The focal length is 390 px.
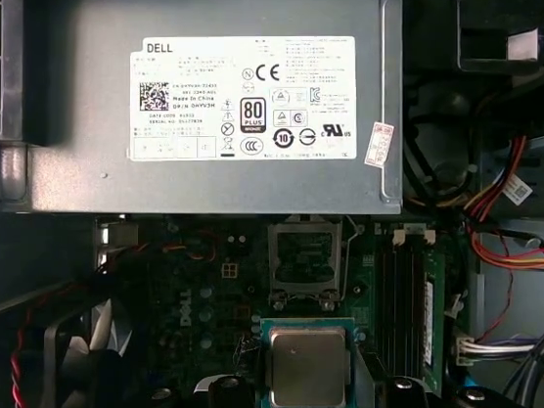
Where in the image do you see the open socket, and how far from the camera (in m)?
[304,254], 0.273 m

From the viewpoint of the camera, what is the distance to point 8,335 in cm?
13.7

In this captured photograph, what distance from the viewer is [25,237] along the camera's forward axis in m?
0.156

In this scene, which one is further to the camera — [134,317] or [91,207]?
[134,317]

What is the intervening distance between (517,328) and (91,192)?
291 millimetres

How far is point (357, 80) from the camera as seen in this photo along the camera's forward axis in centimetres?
13.2

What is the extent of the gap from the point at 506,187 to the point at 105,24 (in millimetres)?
231

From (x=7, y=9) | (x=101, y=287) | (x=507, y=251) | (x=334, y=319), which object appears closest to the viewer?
(x=7, y=9)

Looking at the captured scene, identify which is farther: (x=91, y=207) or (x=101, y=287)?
(x=101, y=287)

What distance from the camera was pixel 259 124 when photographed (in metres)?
0.133

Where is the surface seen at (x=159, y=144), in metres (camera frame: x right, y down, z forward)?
(-0.038, -0.020, 0.133)

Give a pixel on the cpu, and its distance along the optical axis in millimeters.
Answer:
(308, 366), 150 millimeters

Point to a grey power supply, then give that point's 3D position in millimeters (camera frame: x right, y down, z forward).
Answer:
(218, 100), at (-18, -35, 133)

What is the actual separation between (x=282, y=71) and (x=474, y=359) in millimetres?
221

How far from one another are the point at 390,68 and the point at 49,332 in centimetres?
14.8

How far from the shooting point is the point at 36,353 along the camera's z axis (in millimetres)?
135

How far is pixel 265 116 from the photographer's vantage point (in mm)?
132

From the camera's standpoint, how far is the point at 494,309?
10.87 inches

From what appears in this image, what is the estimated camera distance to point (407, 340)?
0.874 ft

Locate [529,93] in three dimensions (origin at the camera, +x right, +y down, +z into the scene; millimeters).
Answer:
(158, -68, 229)
